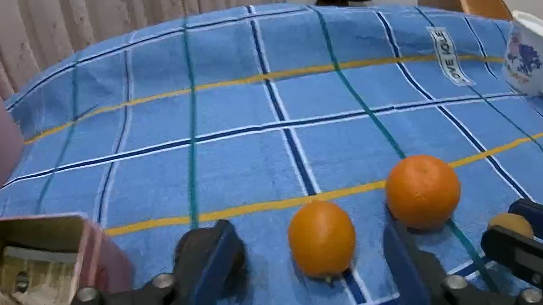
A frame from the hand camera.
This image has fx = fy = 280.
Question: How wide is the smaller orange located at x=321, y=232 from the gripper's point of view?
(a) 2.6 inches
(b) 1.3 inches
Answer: (b) 1.3 inches

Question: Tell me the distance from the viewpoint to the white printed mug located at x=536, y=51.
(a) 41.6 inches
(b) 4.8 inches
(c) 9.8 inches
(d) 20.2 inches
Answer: (c) 9.8 inches

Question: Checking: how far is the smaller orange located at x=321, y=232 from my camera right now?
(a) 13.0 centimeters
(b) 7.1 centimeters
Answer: (a) 13.0 centimeters

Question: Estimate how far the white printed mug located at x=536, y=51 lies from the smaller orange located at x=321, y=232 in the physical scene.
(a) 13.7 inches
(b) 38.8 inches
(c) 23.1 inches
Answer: (a) 13.7 inches

